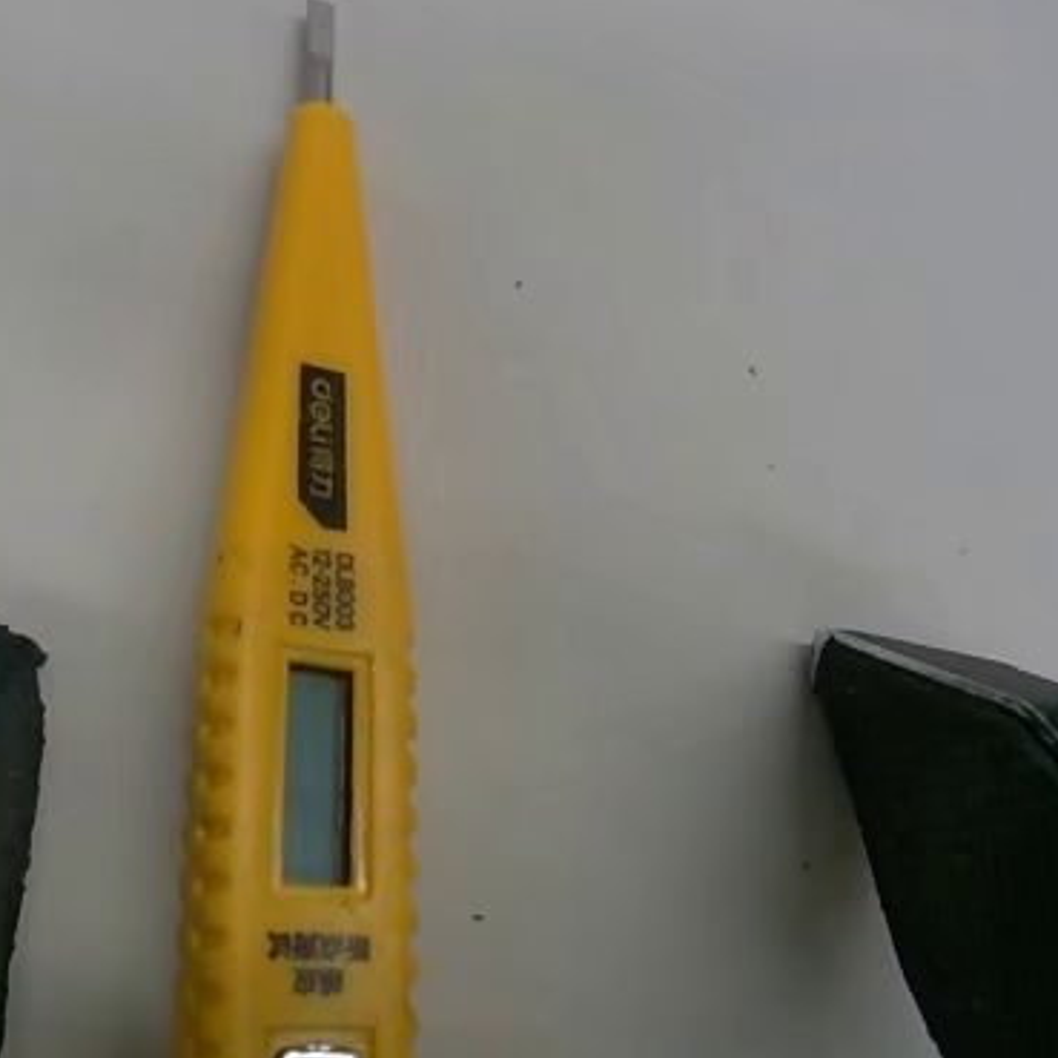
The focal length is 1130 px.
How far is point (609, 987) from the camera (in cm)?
9.8
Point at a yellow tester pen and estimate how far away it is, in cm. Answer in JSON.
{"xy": [308, 715], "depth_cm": 8.6}
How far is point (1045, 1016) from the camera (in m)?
0.070
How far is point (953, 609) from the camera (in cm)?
10.8
